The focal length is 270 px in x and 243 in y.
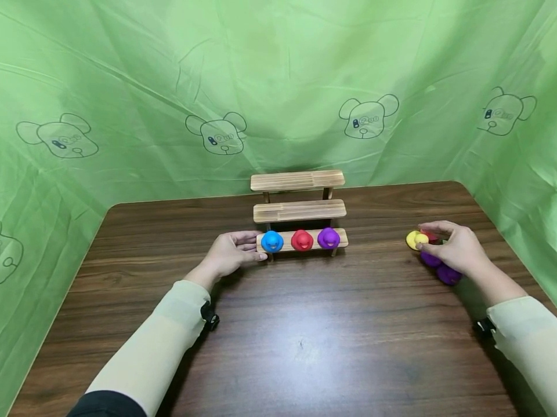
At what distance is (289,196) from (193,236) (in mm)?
278

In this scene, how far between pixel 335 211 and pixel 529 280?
1.474 ft

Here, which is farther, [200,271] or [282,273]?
[282,273]

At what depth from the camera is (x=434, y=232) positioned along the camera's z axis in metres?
0.57

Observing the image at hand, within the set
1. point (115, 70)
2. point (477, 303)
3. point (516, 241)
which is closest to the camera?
point (115, 70)

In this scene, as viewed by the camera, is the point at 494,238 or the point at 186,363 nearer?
the point at 186,363

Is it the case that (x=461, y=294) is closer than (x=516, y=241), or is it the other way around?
(x=461, y=294)

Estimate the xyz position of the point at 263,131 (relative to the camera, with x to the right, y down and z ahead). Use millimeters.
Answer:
(-31, -181, 571)

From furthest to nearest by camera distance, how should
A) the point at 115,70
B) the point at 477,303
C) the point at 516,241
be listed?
the point at 516,241 → the point at 477,303 → the point at 115,70

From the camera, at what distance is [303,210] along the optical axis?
1.905ft

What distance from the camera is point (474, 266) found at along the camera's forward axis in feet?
1.53

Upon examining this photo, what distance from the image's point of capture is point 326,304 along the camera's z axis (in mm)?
544

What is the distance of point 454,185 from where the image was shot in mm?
737

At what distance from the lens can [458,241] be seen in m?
0.50

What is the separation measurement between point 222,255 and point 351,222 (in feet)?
1.12

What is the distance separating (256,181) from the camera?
1.875 ft

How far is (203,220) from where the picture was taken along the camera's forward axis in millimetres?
717

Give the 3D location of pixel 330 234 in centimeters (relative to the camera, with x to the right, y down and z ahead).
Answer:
(10.7, 6.0, 55.3)

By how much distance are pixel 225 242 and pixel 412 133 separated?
19.50 inches

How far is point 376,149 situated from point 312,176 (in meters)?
0.19

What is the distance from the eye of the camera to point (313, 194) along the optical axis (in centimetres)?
76.2

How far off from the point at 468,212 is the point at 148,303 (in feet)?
2.62

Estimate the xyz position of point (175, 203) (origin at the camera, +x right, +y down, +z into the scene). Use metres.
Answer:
(-0.292, -0.016, 0.774)
